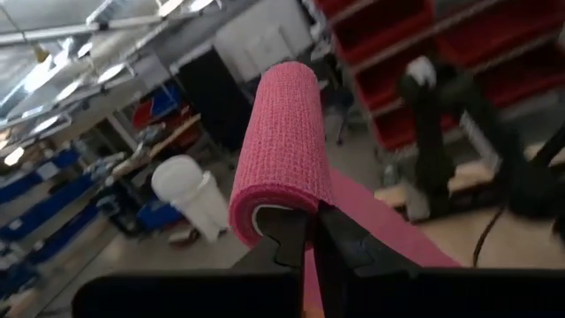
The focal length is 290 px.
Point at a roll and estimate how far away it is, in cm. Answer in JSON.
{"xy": [281, 179], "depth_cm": 9.4}
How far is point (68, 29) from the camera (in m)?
2.797
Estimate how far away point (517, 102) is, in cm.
168.6
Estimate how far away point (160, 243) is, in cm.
355.5
